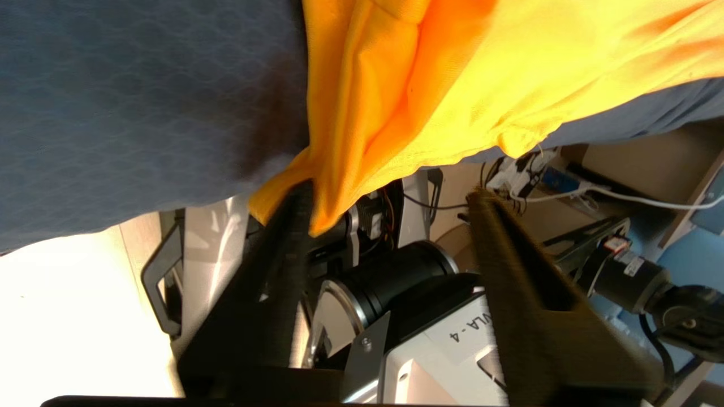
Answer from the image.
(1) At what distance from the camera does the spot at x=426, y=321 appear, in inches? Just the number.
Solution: 16.1
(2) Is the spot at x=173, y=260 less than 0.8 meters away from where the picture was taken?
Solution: yes
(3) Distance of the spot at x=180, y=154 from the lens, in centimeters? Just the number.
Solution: 12.3
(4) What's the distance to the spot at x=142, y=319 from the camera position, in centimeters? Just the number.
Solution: 80.5
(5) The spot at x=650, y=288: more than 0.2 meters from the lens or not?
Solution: yes
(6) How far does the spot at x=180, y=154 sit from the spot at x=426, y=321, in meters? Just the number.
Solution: 0.345
